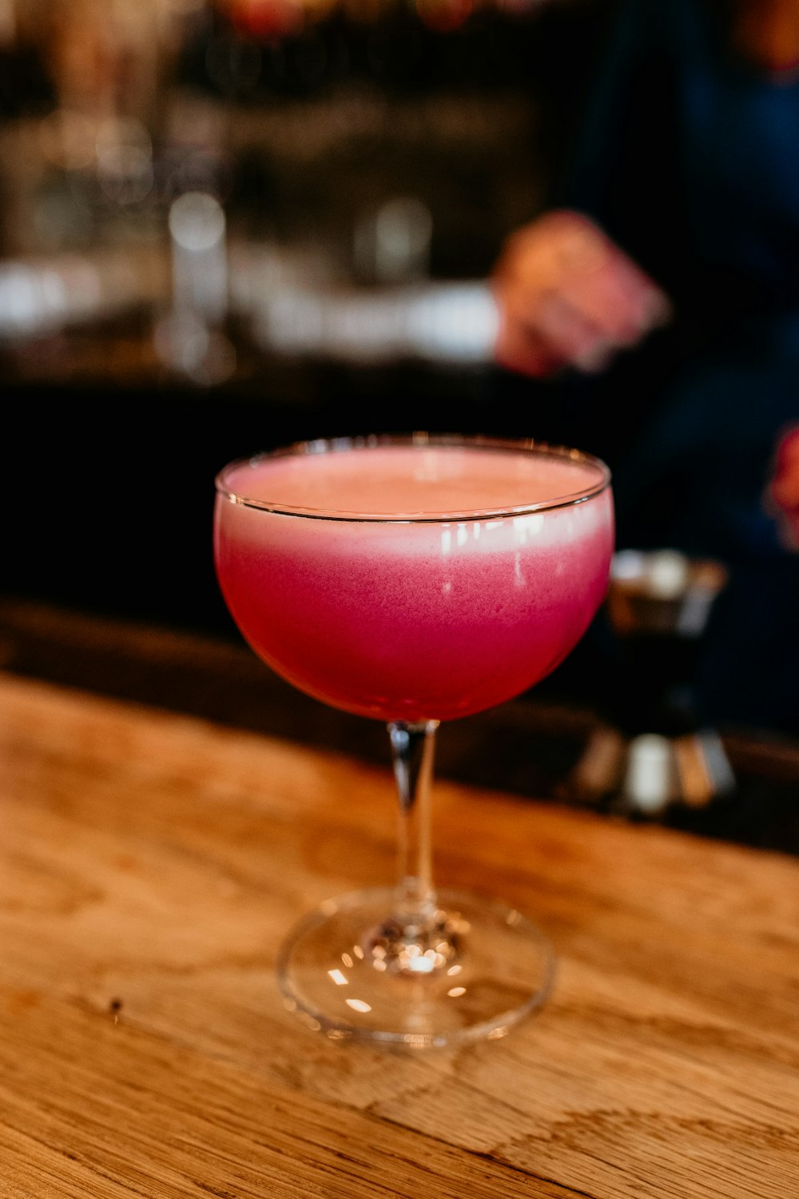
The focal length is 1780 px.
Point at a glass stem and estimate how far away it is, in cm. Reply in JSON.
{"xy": [415, 822], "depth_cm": 44.2}
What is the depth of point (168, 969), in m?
0.424
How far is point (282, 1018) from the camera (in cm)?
40.8
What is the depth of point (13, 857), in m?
0.473
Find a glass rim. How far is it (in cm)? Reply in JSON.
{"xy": [412, 440], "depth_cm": 47.3}
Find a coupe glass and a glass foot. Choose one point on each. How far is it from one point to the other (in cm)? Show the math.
Coupe glass: at (415, 655), depth ≈ 40.3 cm
Glass foot: at (415, 976), depth ≈ 43.0 cm
Gap across the image ≈ 7.9 cm
Depth gap = 43.0 − 40.3 = 2.7 cm
Total distance = √(gap across the image² + depth gap²) = √(7.9² + 2.7²) = 8.3 cm
